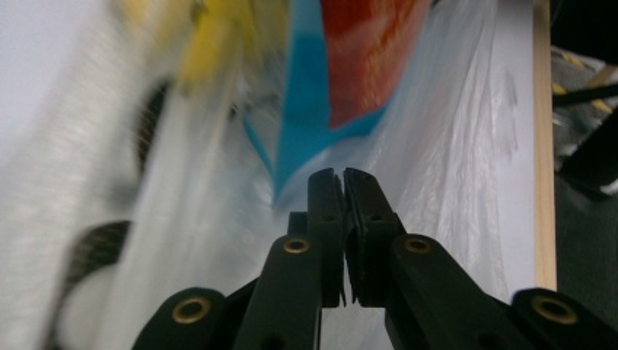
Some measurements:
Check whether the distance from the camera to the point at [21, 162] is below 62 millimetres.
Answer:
no
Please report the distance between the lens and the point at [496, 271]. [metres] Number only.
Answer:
0.135
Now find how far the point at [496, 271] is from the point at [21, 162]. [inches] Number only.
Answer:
7.8
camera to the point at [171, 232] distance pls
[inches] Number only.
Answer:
4.7
